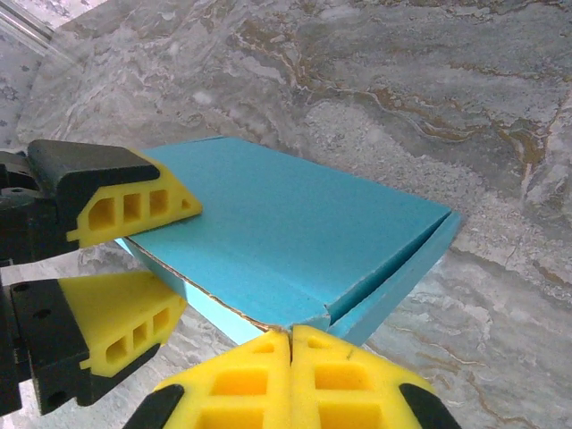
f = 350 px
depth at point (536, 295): 17.8 centimeters
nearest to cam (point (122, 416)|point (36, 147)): point (36, 147)
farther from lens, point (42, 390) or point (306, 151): point (306, 151)
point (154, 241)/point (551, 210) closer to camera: point (154, 241)
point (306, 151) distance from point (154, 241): 17.1 centimeters
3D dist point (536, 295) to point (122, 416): 31.0 centimeters
